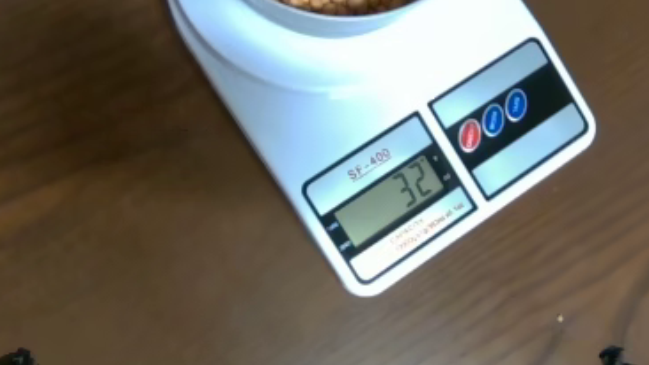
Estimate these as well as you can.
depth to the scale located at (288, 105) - 26.7 centimeters
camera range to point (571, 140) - 28.6 centimeters
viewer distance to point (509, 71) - 28.3 centimeters
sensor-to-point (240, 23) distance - 25.4 centimeters
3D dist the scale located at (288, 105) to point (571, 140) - 14.2 centimeters
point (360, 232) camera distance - 26.6 centimeters
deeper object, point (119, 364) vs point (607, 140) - point (607, 140)
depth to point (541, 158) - 28.3 centimeters
